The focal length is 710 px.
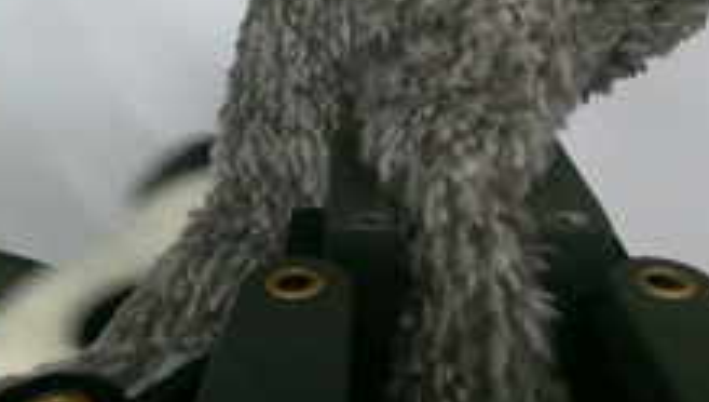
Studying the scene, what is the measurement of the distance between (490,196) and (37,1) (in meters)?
0.292

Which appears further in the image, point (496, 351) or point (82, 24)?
point (82, 24)

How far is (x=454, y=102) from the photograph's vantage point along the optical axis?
0.085 metres

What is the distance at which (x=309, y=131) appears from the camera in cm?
10.6

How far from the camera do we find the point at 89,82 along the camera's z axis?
0.293m

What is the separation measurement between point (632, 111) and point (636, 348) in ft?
0.651

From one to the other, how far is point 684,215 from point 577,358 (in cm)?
17.7

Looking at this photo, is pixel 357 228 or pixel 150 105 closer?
pixel 357 228

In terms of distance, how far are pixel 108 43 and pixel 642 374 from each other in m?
0.279

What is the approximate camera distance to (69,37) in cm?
30.2

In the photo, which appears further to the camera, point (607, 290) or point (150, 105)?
point (150, 105)

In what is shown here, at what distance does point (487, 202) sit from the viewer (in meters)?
0.080

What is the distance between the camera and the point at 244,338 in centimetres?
6.6

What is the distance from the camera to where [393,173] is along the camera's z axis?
0.085 meters

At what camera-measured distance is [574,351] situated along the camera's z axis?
7.9 cm

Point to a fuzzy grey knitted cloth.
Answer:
(474,34)

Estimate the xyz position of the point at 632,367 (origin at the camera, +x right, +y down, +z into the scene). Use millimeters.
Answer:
(26, 15, 65)

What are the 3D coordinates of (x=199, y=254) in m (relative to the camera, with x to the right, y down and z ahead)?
(-0.022, 0.007, 0.102)
